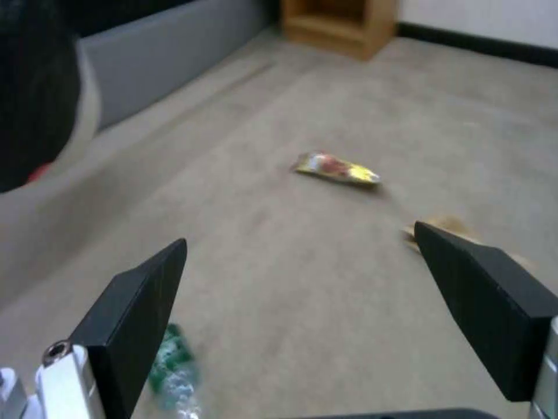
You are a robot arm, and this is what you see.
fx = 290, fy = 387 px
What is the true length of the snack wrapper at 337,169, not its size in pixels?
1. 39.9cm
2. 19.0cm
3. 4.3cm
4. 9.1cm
2
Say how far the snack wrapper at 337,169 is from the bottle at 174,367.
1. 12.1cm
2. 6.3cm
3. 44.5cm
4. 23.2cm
3
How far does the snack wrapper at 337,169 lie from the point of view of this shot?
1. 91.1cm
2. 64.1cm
2
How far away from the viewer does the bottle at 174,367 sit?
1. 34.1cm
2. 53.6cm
1
